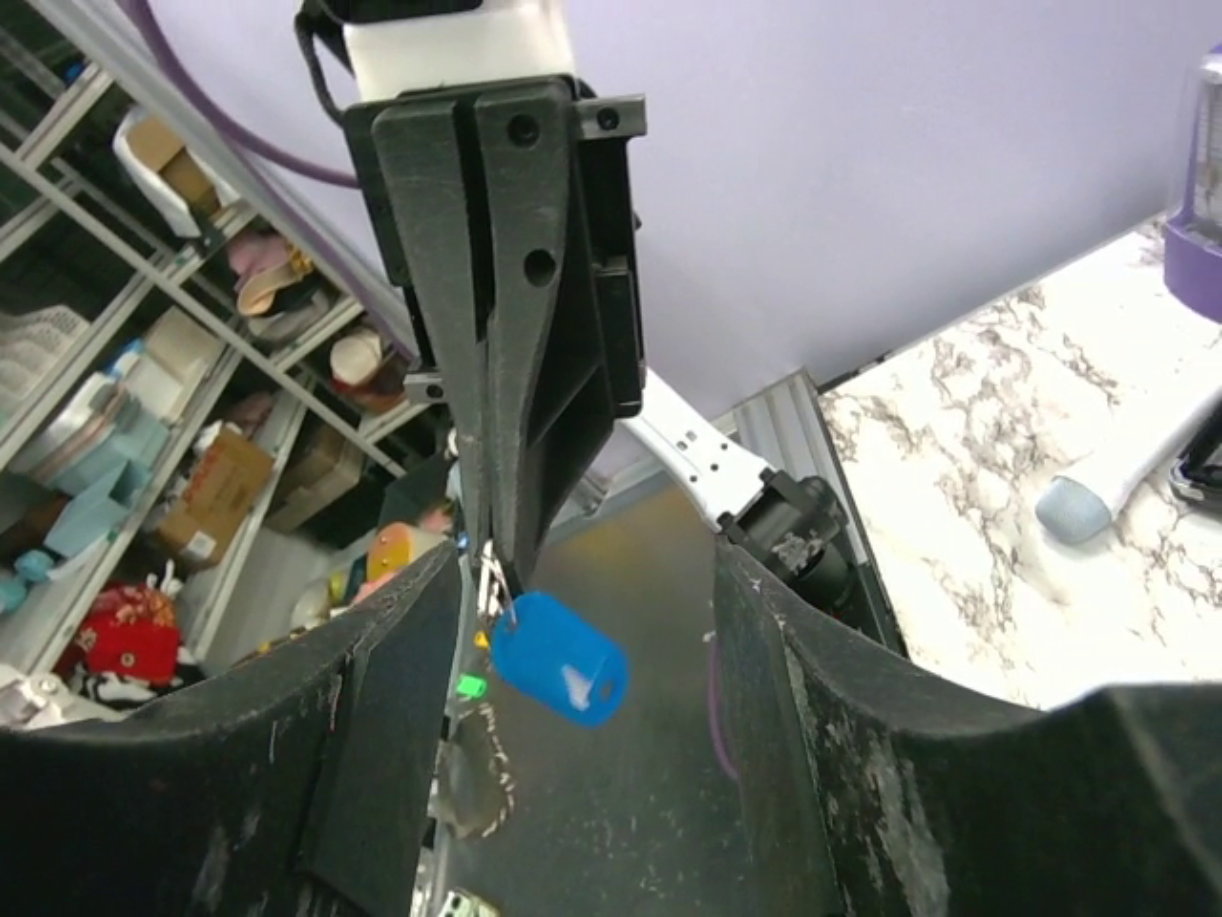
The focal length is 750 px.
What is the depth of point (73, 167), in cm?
222.8
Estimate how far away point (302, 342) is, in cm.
240.9
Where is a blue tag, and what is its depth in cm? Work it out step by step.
Position in the image: (548, 654)
Opposite edges: (534, 696), (587, 624)
Size in pixels = √((587 − 534)² + (696 − 624)²) = 89 px
Actual size ≈ 2.1 cm
Depth = focal length × actual size / size in pixels = 750 × 2.1 / 89 = 17.7 cm
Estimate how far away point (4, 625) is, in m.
1.93
